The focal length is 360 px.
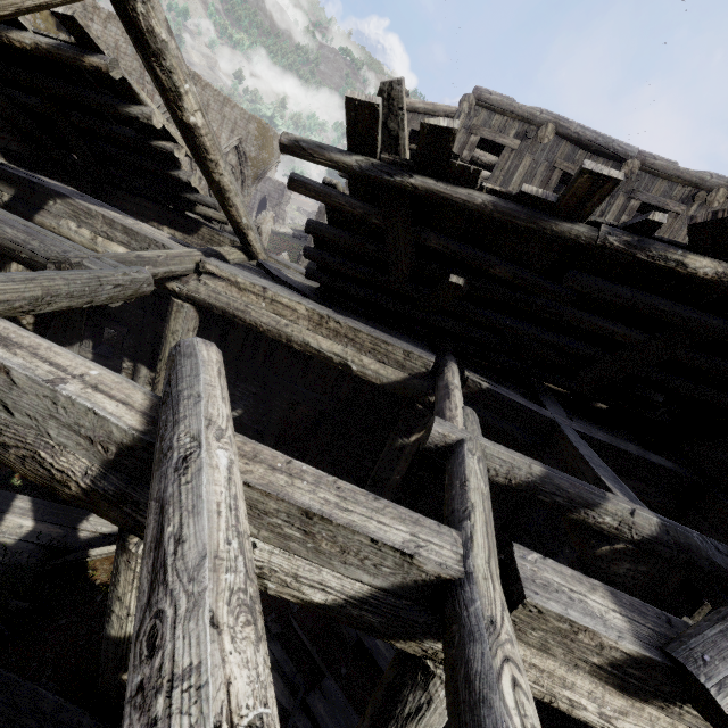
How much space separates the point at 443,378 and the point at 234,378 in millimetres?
6553

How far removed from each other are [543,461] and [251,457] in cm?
481

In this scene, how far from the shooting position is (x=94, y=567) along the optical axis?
6328 millimetres

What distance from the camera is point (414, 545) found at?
2389mm

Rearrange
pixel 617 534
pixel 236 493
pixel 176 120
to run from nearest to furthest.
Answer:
1. pixel 236 493
2. pixel 617 534
3. pixel 176 120

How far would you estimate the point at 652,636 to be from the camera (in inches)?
94.8

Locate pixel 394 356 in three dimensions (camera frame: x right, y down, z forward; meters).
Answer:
(0.51, -0.12, 6.12)

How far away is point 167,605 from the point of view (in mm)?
1247

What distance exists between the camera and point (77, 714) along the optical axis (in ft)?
10.6

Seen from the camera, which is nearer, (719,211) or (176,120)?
(719,211)

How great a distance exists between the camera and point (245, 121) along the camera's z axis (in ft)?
60.6

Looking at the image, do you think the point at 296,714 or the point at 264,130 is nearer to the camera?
the point at 296,714

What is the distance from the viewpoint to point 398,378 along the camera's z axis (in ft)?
20.4

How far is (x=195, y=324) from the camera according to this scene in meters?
6.83

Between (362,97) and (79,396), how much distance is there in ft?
11.9

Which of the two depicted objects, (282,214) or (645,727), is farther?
(282,214)

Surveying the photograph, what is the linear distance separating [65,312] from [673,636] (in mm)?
9666

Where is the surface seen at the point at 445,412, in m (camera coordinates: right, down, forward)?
(0.99, 0.59, 4.45)

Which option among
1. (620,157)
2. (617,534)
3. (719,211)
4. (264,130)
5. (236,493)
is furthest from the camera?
(264,130)

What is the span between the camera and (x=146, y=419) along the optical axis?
2.49 m

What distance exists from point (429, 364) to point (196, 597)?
5.17 meters

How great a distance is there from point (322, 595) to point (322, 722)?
448 centimetres

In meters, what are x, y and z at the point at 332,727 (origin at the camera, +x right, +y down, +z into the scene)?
(-0.44, 5.16, 5.16)
